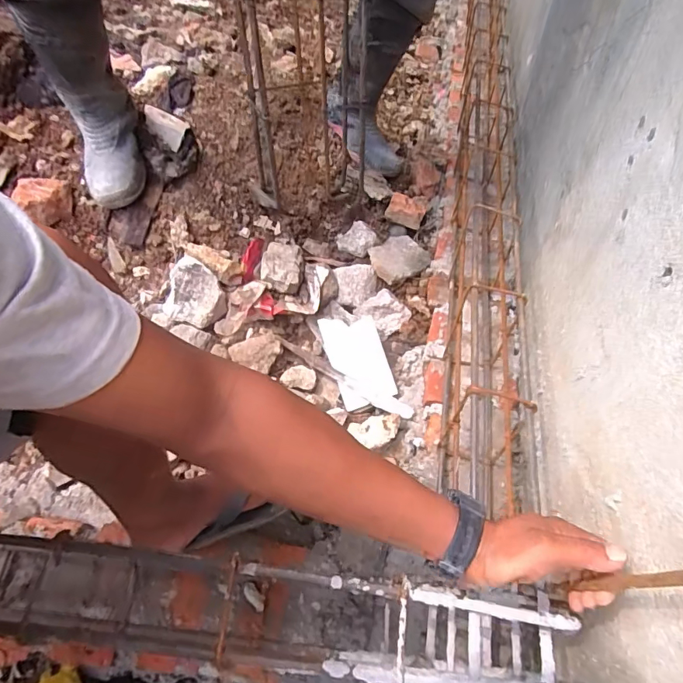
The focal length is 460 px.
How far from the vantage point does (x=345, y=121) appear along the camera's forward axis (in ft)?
3.488

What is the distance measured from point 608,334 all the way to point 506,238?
1.797 ft

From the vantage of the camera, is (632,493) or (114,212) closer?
(632,493)

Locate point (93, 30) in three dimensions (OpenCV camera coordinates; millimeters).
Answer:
(-380, -486, 707)

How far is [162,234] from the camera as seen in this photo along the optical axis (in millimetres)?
896

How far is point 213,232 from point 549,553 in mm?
782

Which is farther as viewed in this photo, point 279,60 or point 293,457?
point 279,60

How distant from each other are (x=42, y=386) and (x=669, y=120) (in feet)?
1.776

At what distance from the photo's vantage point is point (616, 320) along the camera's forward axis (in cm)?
45.7

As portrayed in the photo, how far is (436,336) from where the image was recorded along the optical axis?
0.856 metres

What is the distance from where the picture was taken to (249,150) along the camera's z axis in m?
0.964

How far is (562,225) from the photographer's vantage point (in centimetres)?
67.0

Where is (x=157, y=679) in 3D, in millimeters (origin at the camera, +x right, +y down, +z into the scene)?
(-230, 427, 666)

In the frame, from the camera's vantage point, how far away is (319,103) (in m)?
1.144

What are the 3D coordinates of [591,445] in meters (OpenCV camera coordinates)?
(0.276, 0.112, 0.489)

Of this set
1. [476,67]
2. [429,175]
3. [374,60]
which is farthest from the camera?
[476,67]

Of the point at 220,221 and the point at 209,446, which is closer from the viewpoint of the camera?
the point at 209,446

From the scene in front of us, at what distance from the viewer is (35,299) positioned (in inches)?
10.43

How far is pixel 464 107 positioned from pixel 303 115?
48.8cm

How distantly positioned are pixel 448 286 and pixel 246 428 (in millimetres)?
629

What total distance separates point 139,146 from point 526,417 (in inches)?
33.65

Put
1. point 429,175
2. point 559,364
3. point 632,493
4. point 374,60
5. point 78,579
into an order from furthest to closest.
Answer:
point 429,175 > point 374,60 > point 78,579 > point 559,364 > point 632,493

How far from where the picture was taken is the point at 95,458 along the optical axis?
508mm
